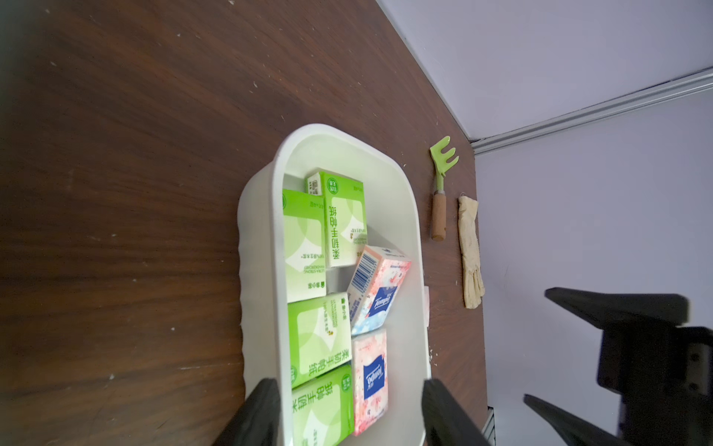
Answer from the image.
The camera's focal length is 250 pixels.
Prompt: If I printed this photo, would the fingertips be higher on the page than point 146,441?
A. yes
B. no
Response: A

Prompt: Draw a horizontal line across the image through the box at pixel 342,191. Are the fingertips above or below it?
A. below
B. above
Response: A

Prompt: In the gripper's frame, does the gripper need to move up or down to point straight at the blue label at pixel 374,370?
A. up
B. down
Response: B

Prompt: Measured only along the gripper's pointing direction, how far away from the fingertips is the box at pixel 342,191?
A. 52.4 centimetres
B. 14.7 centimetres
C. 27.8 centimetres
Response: B

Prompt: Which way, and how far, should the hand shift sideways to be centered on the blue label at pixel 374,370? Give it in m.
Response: right by 0.017 metres

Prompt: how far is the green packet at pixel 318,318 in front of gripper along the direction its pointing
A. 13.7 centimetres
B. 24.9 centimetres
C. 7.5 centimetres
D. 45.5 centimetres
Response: C

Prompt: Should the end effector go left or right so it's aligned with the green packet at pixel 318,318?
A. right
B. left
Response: B

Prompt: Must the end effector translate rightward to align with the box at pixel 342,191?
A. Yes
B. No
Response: B

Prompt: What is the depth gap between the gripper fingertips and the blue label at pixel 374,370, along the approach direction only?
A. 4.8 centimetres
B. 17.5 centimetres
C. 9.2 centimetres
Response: C

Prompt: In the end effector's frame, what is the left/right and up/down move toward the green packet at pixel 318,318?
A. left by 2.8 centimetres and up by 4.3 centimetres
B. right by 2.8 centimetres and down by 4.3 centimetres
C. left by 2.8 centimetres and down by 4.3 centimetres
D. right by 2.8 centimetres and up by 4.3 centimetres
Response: C

